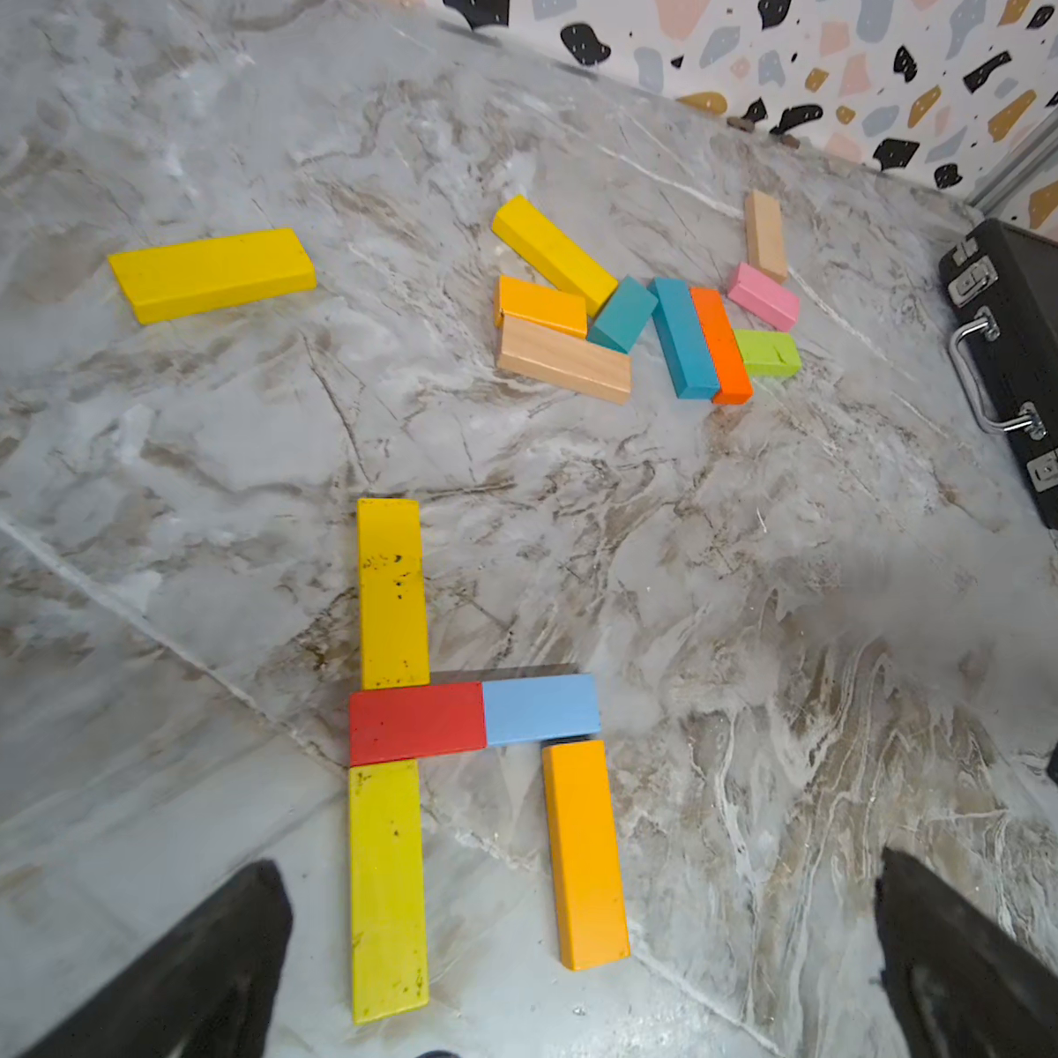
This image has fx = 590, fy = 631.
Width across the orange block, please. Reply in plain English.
Maybe 3.2 cm.
